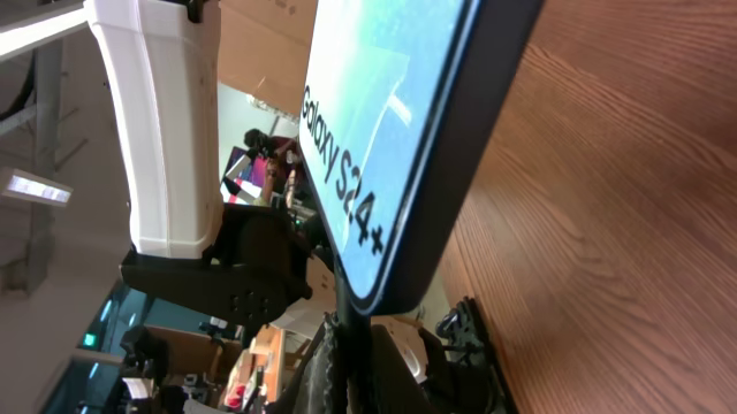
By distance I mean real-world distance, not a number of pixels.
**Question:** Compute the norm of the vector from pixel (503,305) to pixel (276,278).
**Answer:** 384 mm

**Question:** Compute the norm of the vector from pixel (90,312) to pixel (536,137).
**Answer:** 5025 mm

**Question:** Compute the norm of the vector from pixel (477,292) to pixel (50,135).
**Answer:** 4656 mm

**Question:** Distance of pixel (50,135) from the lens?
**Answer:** 3726 mm

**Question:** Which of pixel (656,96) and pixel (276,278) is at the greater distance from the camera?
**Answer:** pixel (656,96)

